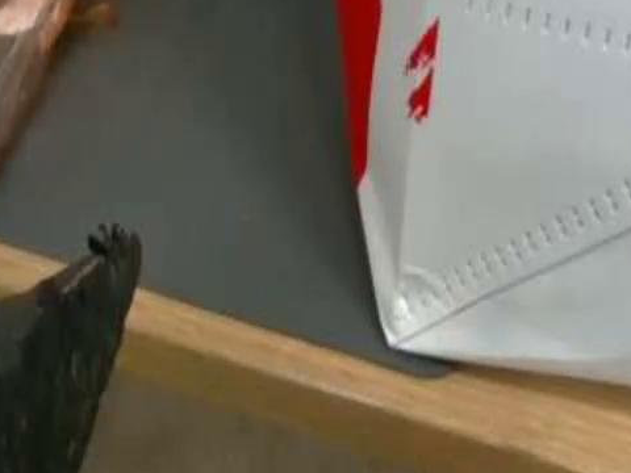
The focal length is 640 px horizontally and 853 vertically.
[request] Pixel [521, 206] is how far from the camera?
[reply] Maybe 0.187 meters.
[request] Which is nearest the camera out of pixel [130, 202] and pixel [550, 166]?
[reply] Pixel [550, 166], it seems.
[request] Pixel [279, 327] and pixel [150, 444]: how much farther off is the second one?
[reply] Something like 0.801 meters.
